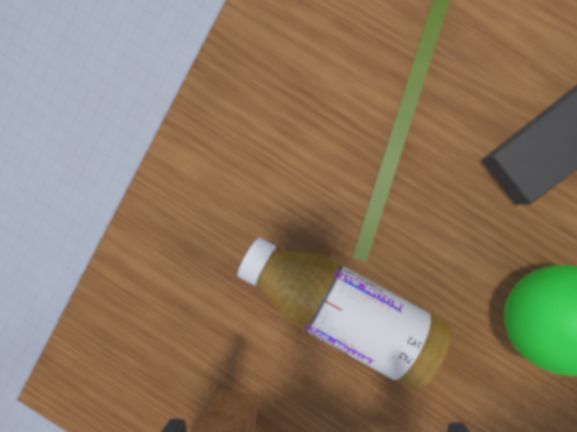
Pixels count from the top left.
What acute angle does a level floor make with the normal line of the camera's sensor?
81°
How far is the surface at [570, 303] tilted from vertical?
54°
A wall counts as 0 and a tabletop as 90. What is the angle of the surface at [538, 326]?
42°
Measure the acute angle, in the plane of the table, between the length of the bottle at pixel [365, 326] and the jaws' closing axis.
28°
